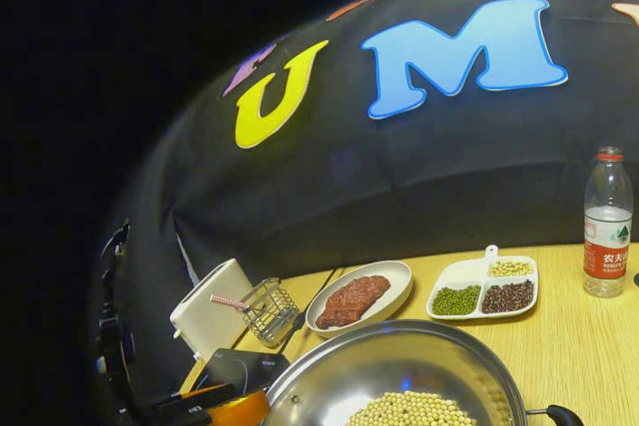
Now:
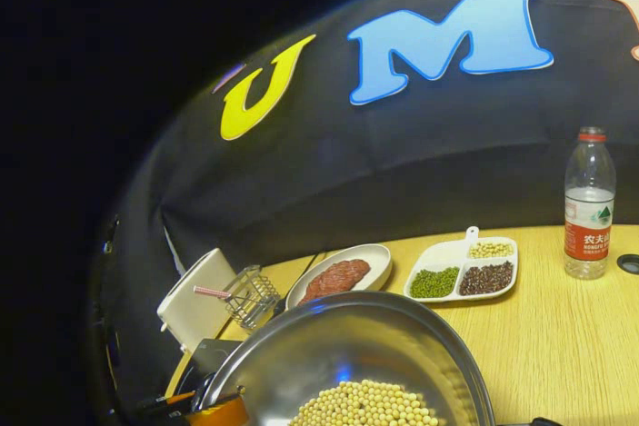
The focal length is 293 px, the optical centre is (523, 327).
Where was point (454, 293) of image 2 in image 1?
[477, 311]
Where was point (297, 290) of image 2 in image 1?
[316, 304]
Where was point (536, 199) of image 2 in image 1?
[555, 218]
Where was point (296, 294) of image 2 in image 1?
[316, 309]
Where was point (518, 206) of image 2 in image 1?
[536, 225]
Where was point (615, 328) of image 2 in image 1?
[635, 344]
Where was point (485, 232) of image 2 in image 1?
[505, 251]
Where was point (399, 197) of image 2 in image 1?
[419, 215]
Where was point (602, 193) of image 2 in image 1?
[620, 213]
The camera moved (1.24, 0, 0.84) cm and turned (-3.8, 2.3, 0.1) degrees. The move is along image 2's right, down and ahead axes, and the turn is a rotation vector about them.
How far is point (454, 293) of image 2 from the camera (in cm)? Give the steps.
Match in image 1: (477, 311)
Lens distortion: small
Corrected for the turn = (477, 311) rotated by (3.8, -2.3, -0.1) degrees = (465, 291)
Parallax in x = 465 - 454 = 11 px
Pixels from centre = 465 - 523 = -58 px
Depth = (focal length * move right - pixels from centre * move ahead) / parallax = (293 * 1.24 - (-58) * 0.84) / 11 = (363.32 - (-48.72)) / 11 = 412.04 / 11 = 37.5 cm
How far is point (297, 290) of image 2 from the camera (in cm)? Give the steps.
Match in image 1: (316, 304)
Lens distortion: too large to triangulate
Depth ~ 41.2 cm
